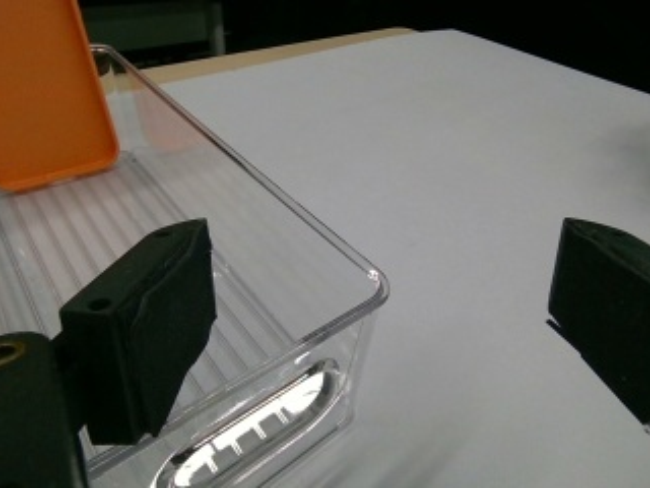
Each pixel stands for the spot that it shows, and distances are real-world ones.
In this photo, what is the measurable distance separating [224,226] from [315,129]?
150 mm

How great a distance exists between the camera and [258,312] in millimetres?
217

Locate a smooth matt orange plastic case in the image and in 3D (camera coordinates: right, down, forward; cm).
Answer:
(21, 92), at (-17.2, -8.6, 26.1)

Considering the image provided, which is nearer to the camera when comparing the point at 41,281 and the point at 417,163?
the point at 41,281

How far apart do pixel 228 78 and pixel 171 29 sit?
57.63 inches

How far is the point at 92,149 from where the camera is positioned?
0.958 feet

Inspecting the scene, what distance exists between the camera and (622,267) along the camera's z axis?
7.7 centimetres

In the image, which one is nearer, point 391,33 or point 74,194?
point 74,194

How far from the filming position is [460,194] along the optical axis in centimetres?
31.2

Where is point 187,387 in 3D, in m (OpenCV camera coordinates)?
(-0.056, 0.058, 0.183)

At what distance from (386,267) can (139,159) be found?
191mm

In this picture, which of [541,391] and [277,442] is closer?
[277,442]

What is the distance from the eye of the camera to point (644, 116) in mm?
461

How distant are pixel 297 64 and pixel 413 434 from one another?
42.4 cm

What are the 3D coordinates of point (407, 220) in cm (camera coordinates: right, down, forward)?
(5.4, -1.5, 28.3)

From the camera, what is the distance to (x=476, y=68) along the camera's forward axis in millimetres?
535

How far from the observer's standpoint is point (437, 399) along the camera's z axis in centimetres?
18.6

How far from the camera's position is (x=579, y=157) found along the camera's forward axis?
0.37m
